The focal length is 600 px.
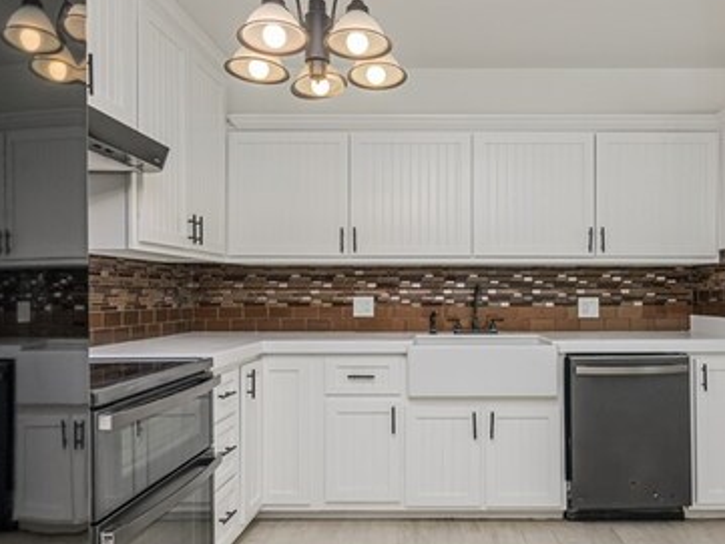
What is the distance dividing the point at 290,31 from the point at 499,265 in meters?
2.18

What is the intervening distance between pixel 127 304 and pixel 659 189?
2.98 metres

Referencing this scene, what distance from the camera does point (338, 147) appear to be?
11.8 ft

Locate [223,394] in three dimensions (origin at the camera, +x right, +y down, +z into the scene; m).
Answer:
(-0.58, 0.53, 2.64)

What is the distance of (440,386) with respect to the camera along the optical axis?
9.92 feet

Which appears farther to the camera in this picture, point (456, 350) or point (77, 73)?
point (456, 350)

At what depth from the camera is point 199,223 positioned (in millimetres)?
3192

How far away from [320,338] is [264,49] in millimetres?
1860

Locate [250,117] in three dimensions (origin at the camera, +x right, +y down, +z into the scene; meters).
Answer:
(-0.63, -0.89, 3.62)

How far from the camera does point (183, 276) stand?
3.78 m

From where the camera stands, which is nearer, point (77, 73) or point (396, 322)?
point (77, 73)

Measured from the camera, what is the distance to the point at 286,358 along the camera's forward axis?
10.4 feet

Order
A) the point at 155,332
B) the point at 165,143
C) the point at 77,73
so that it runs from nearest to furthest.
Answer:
1. the point at 77,73
2. the point at 165,143
3. the point at 155,332

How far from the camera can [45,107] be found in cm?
103

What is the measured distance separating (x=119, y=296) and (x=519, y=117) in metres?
2.36

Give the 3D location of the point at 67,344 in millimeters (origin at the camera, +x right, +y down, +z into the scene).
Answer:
(-507, 129, 1110)

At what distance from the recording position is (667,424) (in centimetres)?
284

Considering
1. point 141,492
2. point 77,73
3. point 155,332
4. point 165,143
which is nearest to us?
point 77,73

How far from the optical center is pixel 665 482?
2829 millimetres

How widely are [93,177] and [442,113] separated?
77.0 inches

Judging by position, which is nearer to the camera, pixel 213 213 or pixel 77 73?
pixel 77 73

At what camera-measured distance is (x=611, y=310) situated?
12.0 ft

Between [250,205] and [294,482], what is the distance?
5.24 feet
